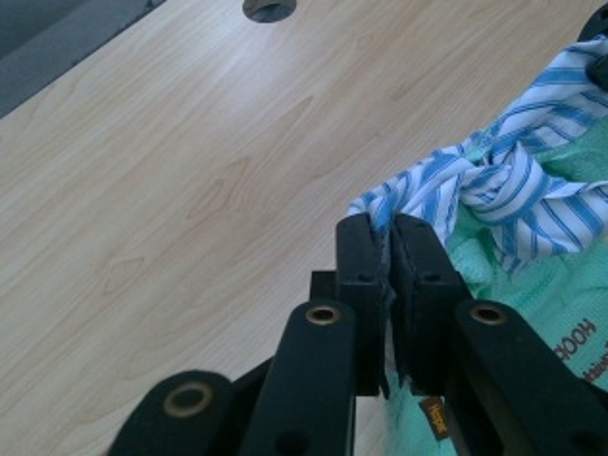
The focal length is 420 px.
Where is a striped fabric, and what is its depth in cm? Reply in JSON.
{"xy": [516, 187], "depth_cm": 10.4}
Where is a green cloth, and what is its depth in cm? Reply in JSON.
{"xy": [603, 312], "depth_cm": 22.6}
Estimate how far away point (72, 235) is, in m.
0.279
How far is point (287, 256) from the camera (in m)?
0.266
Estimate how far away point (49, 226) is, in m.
0.283
